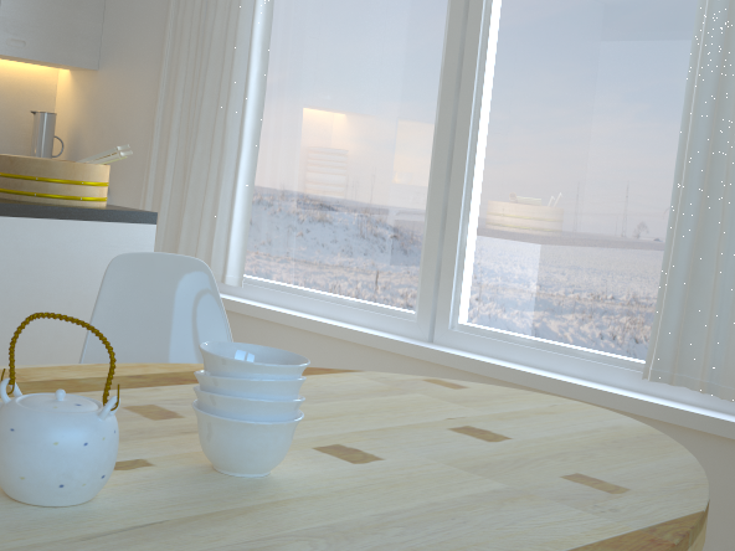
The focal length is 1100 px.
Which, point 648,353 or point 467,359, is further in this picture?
point 467,359

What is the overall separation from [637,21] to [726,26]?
1.44ft

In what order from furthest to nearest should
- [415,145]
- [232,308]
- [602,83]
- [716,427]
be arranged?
[232,308] > [415,145] > [602,83] > [716,427]

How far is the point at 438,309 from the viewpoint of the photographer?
4.17m

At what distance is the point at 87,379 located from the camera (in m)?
1.94

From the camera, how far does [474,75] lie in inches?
160

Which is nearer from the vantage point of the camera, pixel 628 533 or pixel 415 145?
pixel 628 533

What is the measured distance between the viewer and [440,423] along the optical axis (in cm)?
193

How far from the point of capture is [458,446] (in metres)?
1.79

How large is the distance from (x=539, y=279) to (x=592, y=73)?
733 millimetres

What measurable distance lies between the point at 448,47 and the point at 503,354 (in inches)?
45.6

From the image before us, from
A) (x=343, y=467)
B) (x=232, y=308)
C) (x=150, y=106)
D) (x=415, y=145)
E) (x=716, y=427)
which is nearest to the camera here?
(x=343, y=467)

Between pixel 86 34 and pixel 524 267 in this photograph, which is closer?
pixel 524 267

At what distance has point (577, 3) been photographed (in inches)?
150

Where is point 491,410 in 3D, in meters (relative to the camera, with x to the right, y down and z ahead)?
(0.23, 0.25, 2.11)

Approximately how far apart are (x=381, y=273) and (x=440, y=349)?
0.49m

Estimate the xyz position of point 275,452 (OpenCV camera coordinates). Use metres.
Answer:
(-0.12, 0.23, 1.45)

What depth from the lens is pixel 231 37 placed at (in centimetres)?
475

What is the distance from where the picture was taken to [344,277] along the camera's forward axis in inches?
179

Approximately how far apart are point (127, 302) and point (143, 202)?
2.67m

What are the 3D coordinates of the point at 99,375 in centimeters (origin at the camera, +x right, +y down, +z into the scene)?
(-49, 18, 198)

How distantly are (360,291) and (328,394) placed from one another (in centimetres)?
241

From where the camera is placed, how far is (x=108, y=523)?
1.21 m
